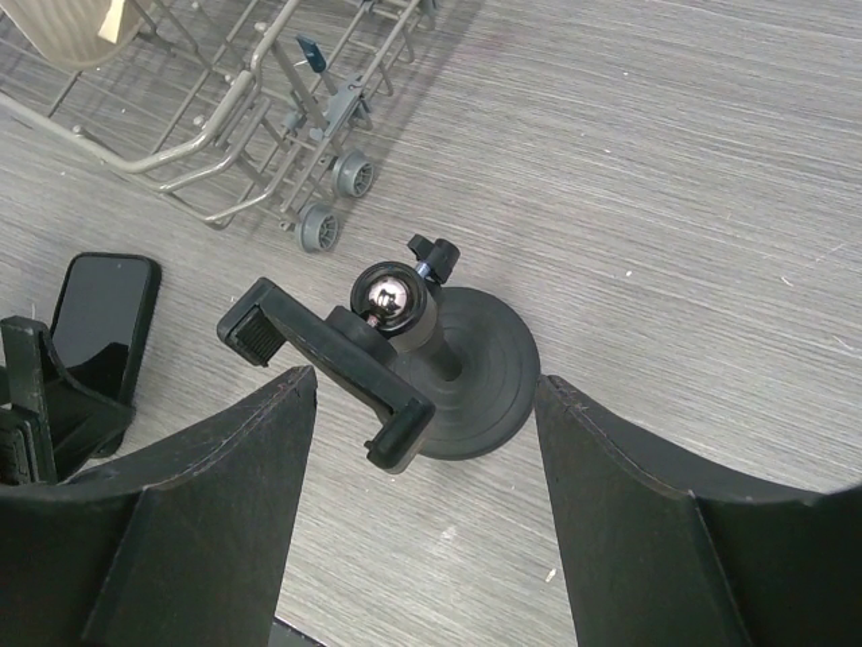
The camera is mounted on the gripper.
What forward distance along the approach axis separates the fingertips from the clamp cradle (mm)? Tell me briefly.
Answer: 91 millimeters along the approach axis.
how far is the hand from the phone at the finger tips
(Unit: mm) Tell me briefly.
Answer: The gap is 345 millimeters.
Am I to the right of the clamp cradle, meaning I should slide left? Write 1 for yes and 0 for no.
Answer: 0
